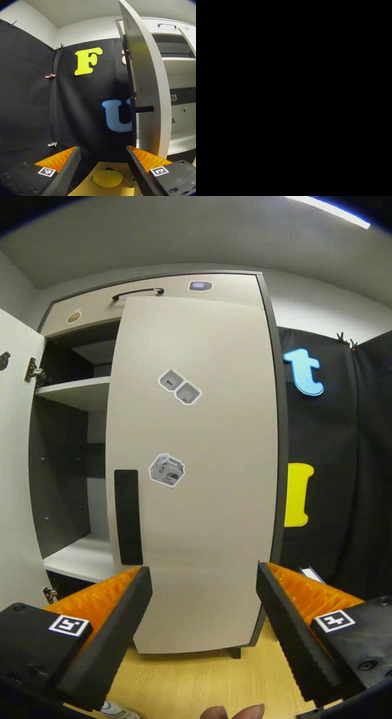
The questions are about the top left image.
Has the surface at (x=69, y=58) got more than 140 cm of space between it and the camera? no
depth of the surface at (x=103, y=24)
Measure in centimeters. about 104.9 cm
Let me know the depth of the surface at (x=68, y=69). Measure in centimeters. about 93.8 cm
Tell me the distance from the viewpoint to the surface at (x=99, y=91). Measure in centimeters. about 87.0 cm
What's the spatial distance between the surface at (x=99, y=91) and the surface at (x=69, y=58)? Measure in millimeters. about 526 mm
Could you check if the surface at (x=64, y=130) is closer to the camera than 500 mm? no
